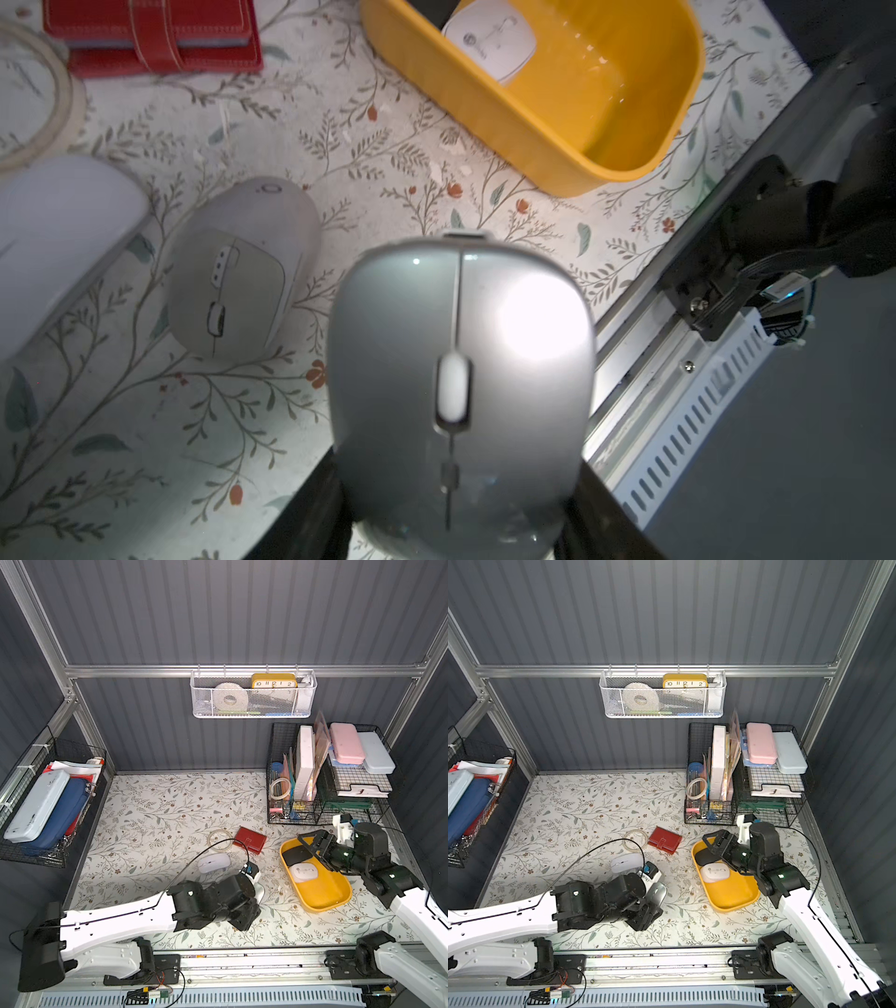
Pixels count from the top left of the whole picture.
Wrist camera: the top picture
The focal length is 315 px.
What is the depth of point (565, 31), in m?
0.275
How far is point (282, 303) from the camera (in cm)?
17.5
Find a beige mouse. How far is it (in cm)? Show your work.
Pixel: (242, 272)
Opposite edges: (175, 236), (298, 294)
Apparent size = √((298 - 175)² + (294 - 236)²) = 136 px
Actual size ≈ 7.2 cm
Distance = focal length × actual size / apparent size = 315 × 7.2 / 136 = 16.7 cm
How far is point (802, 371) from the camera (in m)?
0.299
